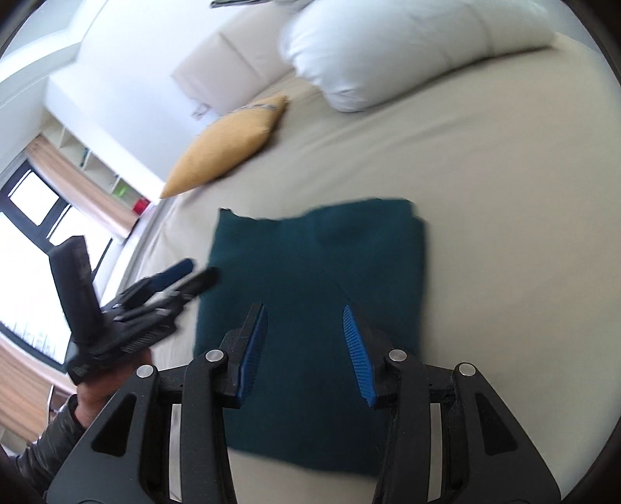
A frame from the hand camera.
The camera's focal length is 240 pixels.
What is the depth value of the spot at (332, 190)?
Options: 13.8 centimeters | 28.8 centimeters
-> 28.8 centimeters
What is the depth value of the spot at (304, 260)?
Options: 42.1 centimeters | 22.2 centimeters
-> 22.2 centimeters
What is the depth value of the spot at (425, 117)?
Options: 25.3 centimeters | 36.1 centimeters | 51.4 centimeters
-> 25.3 centimeters
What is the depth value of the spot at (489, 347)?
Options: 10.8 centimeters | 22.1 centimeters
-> 10.8 centimeters
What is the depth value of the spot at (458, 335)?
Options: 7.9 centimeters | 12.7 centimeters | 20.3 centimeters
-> 12.7 centimeters
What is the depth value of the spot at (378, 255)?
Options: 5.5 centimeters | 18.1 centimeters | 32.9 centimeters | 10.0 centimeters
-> 18.1 centimeters
